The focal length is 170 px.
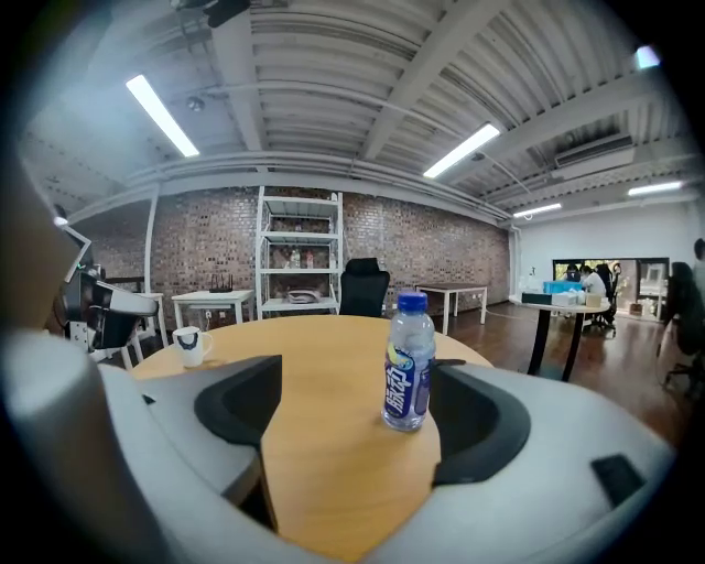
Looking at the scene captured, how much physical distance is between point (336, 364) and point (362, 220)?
259.4cm

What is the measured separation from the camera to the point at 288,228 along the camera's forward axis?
2373 mm

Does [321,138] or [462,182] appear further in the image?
[462,182]

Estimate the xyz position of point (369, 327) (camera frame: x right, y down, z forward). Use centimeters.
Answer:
(6.7, 20.3, 68.9)

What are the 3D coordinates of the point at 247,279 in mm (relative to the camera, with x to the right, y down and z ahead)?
(-1579, -10, 2235)

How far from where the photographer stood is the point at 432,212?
124.06 inches

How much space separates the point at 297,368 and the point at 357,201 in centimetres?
277.4

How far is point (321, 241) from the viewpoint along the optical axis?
2.301 metres

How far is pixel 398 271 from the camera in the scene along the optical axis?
2914 millimetres

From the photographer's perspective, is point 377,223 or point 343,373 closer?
point 343,373

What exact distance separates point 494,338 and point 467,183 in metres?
3.175

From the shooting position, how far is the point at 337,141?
2086 mm

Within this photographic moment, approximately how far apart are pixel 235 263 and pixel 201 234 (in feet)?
2.576

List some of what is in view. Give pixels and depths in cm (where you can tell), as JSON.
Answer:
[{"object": "bottle", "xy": [407, 361], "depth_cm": 19.9}, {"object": "mug", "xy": [191, 345]}]

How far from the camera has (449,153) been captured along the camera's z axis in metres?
1.492

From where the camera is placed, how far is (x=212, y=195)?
202.6 cm

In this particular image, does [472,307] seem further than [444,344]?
Yes

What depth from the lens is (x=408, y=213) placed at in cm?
296.2
